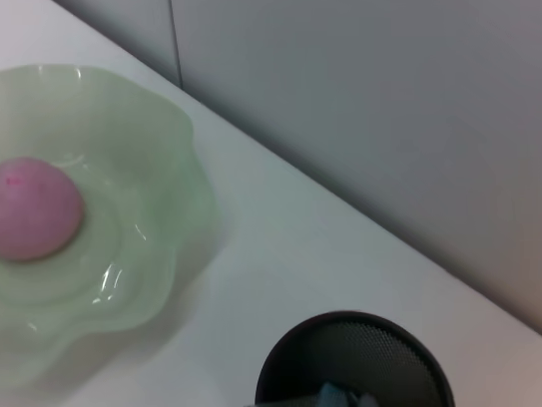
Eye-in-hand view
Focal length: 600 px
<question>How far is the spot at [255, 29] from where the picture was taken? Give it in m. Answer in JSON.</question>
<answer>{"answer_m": 0.390}</answer>
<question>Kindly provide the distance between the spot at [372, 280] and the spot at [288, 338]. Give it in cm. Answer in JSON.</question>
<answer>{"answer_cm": 14.4}</answer>
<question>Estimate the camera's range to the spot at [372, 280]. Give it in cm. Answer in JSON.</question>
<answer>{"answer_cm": 39.8}</answer>
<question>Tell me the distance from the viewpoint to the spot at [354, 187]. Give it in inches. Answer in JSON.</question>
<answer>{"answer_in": 17.0}</answer>
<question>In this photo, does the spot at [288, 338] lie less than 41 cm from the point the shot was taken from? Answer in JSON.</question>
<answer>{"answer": true}</answer>
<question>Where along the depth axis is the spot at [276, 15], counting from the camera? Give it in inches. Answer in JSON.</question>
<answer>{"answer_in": 14.4}</answer>
